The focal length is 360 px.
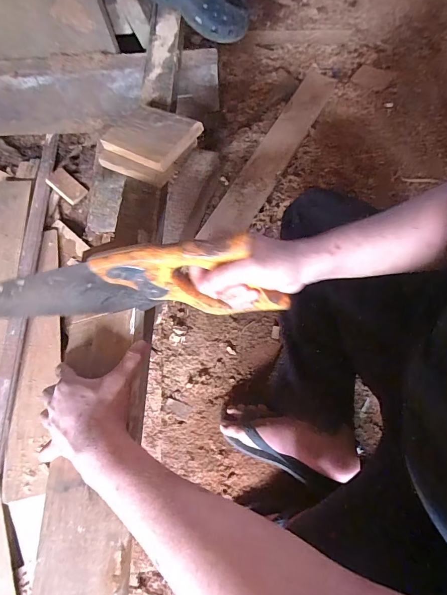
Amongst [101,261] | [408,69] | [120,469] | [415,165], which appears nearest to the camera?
[120,469]

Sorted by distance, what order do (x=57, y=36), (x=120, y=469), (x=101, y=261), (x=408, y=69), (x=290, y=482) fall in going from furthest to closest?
(x=408, y=69), (x=57, y=36), (x=290, y=482), (x=101, y=261), (x=120, y=469)

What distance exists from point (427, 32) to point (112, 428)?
1558 mm

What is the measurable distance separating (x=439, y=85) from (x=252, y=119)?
57.3cm

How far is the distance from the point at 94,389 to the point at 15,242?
70.4cm

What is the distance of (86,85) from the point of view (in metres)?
0.85

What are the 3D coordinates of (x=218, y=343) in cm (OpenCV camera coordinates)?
(-1.4, 10.3, 78.4)

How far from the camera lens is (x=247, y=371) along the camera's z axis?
0.76 meters

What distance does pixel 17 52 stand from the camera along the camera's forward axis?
85.6cm

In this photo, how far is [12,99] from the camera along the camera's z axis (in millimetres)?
871

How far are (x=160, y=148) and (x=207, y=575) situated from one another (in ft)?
1.81

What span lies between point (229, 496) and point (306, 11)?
5.162ft

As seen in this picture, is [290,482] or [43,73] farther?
[43,73]

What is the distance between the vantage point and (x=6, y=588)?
1.993 feet

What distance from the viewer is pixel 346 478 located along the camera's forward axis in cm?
57.0

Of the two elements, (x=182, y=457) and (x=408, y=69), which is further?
(x=408, y=69)

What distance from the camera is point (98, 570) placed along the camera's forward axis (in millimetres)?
337

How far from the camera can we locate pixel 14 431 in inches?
27.25

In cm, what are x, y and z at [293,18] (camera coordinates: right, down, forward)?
(24.5, -98.7, 128.2)

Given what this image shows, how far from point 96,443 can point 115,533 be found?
0.09 m

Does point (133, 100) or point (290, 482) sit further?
point (133, 100)

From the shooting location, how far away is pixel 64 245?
0.93 m

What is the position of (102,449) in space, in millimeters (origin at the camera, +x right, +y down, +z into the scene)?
(-111, 139, 323)
